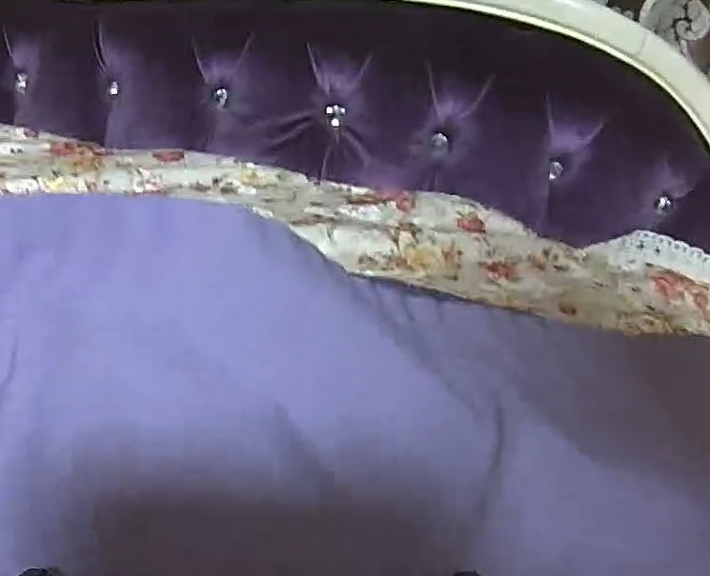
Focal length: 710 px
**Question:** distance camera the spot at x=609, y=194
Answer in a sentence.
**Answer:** In this image, the depth of the spot at x=609, y=194 is roughly 21.5 inches.

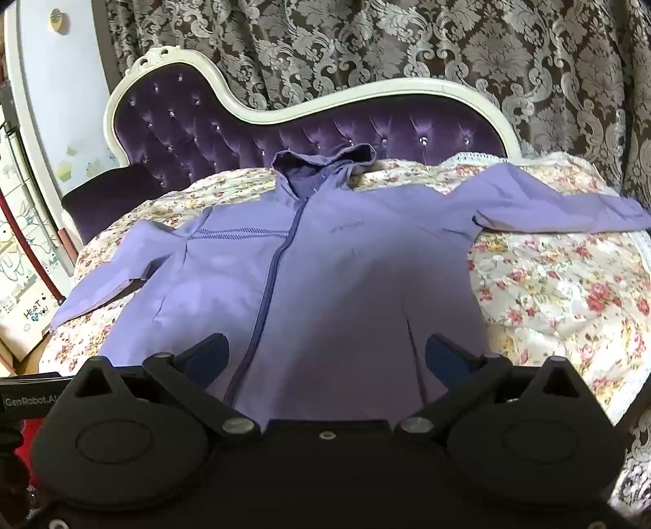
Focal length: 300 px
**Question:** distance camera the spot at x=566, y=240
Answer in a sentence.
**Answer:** In this image, the depth of the spot at x=566, y=240 is roughly 12.1 inches.

